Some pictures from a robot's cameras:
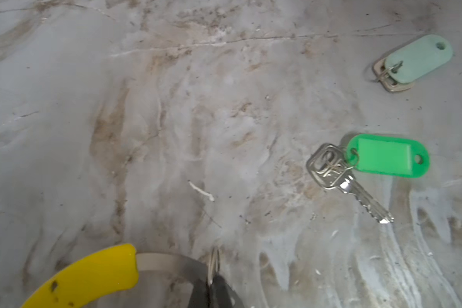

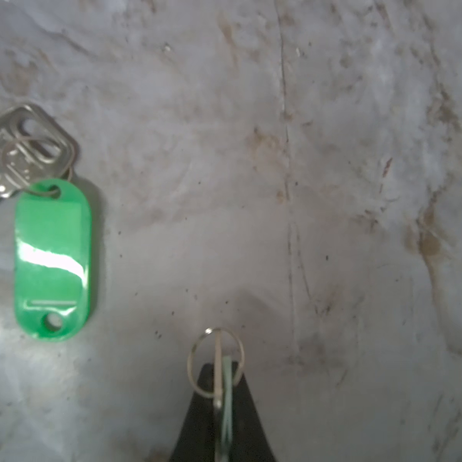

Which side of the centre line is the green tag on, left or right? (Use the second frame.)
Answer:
left
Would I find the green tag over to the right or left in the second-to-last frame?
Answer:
right
